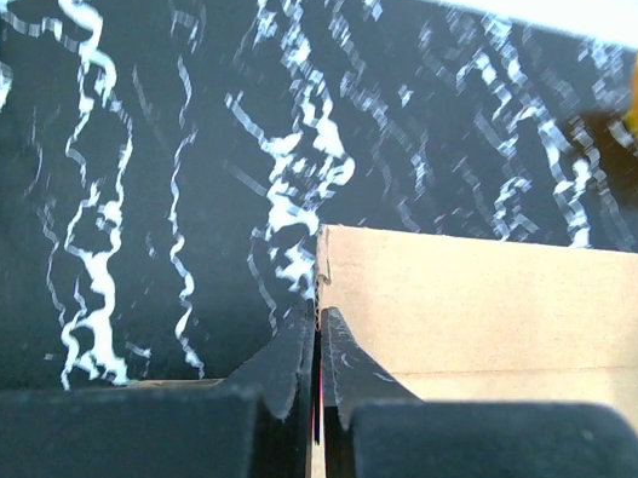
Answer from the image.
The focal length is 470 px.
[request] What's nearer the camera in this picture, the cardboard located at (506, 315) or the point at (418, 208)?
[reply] cardboard located at (506, 315)
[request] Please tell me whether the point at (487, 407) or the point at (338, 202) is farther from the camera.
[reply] point at (338, 202)
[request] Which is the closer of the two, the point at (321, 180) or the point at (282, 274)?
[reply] point at (282, 274)
